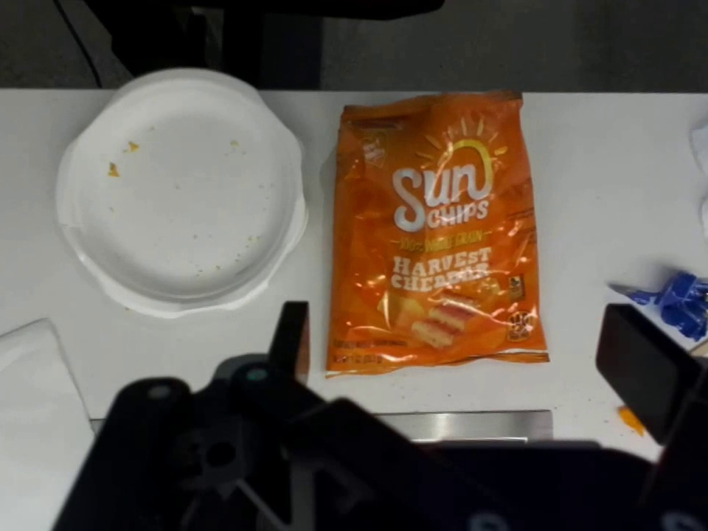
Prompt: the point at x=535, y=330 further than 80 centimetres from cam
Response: No

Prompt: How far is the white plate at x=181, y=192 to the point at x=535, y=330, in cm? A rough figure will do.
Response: 23 centimetres

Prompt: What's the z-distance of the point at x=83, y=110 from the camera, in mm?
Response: 332 millimetres

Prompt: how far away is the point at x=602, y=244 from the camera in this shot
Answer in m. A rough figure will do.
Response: 0.34 metres

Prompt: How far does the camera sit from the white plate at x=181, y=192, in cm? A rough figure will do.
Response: 33 centimetres

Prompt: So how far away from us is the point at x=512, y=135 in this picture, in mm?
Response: 294 millimetres

